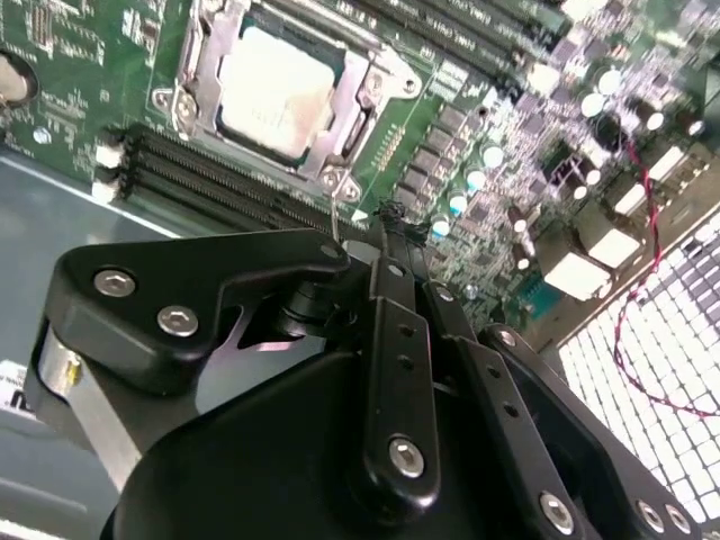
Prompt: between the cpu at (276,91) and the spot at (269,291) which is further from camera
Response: Probably the cpu at (276,91).

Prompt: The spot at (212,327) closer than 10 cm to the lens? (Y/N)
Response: Y

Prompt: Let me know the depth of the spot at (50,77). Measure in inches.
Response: The spot at (50,77) sits about 7.8 in away.

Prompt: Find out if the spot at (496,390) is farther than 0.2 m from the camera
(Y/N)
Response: N

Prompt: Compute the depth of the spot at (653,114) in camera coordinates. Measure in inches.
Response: About 6.6 in from the camera.

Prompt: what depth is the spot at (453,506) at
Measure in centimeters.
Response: Around 6.6 cm.

